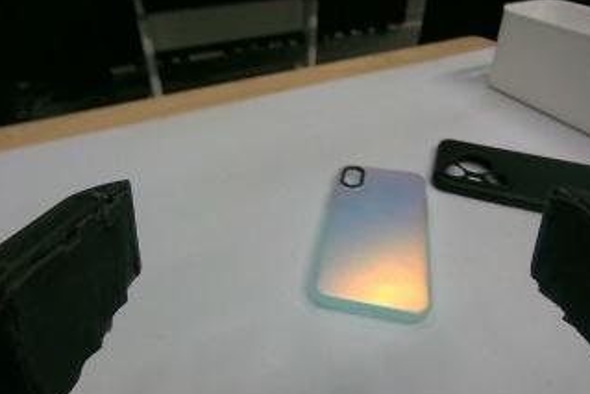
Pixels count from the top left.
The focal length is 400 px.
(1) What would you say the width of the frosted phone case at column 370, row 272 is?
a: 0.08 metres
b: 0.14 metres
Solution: a: 0.08 metres
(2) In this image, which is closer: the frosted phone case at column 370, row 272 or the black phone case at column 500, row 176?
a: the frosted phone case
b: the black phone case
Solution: a: the frosted phone case
